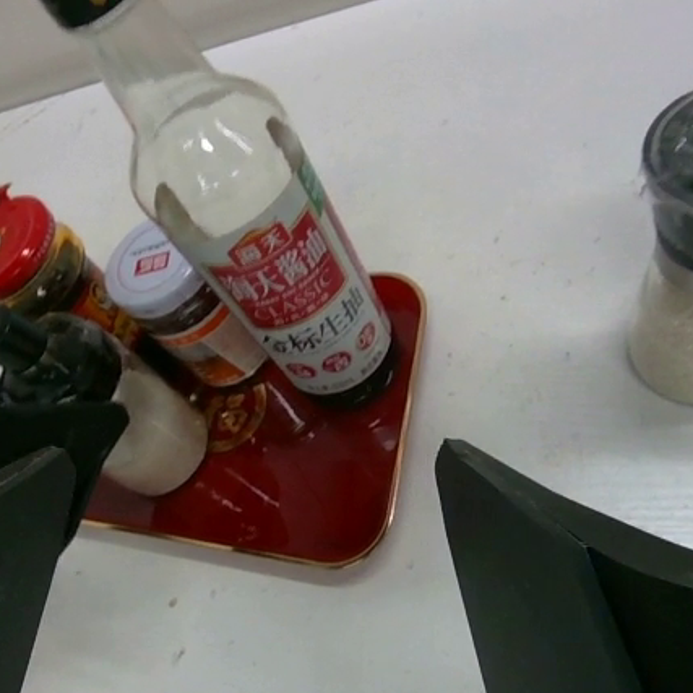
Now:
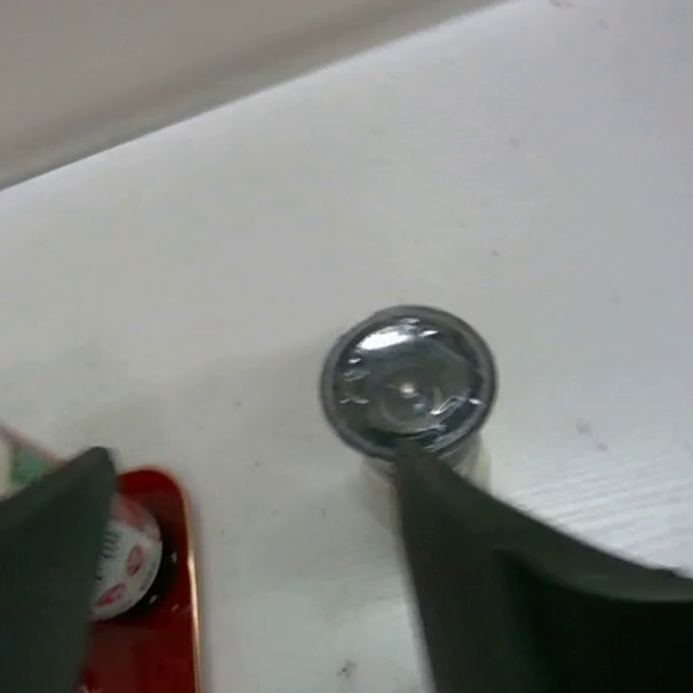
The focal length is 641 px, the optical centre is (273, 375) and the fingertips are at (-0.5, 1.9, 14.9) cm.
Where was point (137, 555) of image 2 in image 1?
[369, 333]
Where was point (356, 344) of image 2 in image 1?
out of view
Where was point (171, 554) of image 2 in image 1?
[389, 370]
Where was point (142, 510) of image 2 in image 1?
[383, 306]
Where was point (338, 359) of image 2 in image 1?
[679, 111]
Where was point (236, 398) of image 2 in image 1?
[498, 232]
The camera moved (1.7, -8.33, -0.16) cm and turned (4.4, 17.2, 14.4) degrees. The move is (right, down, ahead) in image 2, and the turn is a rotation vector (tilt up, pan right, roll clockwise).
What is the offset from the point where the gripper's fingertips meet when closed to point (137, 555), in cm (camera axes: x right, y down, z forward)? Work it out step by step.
In image 1: (369, 333)
Lens distortion: small
With the camera's turn undone = (369, 333) rotated by (-4.4, -17.2, -14.4) degrees = (170, 384)
Parallax in y = 384 - 555 = -171 px
Pixels from centre = 384 - 375 = 9 px
Depth = (focal length * move down - pixels from centre * move ahead) / parallax = (641 * (-8.33) - 9 * (-0.16)) / (-171) = (-5339.53 - (-1.44)) / (-171) = -5338.09 / (-171) = 31.2 cm
Right of the camera = (x - centre x) * depth / focal length = (137 - 273) * 31.2 / 641 = -6.6 cm
Down from the camera = (y - centre y) * depth / focal length = (555 - 375) * 31.2 / 641 = 8.8 cm
From the fingertips = (right, down, depth) - fingertips = (-6.6, 8.8, 31.2) - (-0.5, 1.9, 14.9) = (-6.1, 6.9, 16.3) cm
Would closing now pinch that exact spot? no
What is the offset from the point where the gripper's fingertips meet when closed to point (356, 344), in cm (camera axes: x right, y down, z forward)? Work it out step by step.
In image 1: out of view, so can't triangulate
Depth: about 24.1 cm
Right of the camera = (x - centre x) * depth / focal length = (356 - 273) * 24.1 / 641 = 3.1 cm
Down from the camera = (y - centre y) * depth / focal length = (344 - 375) * 24.1 / 641 = -1.2 cm
From the fingertips = (right, down, depth) - fingertips = (3.1, -1.2, 24.1) - (-0.5, 1.9, 14.9) = (3.6, -3.1, 9.2) cm
Would closing now pinch that exact spot? no
